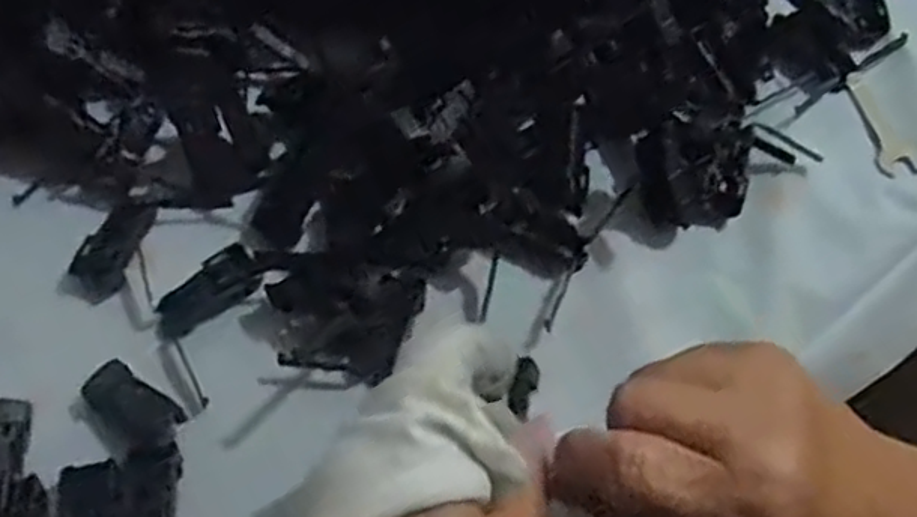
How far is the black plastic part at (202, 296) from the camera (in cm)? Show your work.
Endpoints: (159, 320), (256, 260)
True size: about 5.0 cm
Size in pixels = sqrt((256 - 159)^2 + (320 - 260)^2) = 114 px
Focal length: about 900 px
Distance from the camera = focal length * true size / size in pixels = 900 * 5.0 / 114 = 39.5 cm
